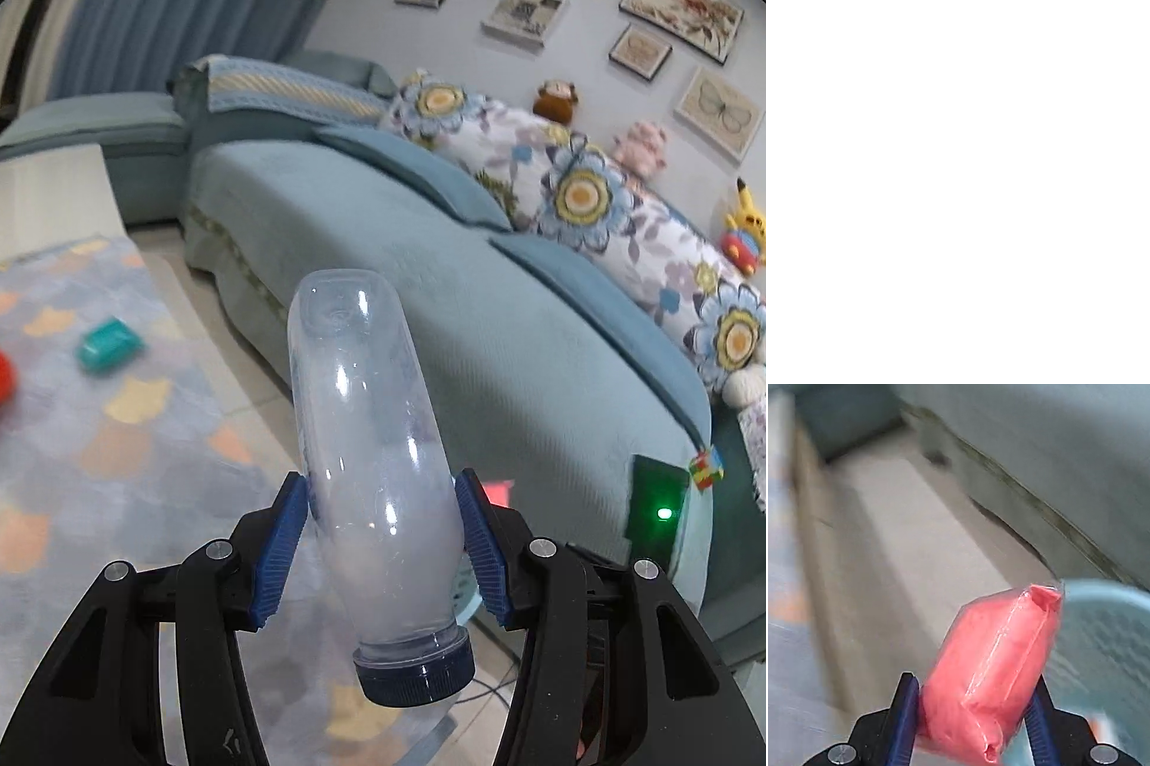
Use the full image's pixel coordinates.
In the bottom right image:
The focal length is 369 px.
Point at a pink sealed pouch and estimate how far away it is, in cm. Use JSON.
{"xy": [996, 675], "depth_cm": 10.2}
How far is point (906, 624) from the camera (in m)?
0.726
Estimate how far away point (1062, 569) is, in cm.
58.9
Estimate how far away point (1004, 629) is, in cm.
10.7
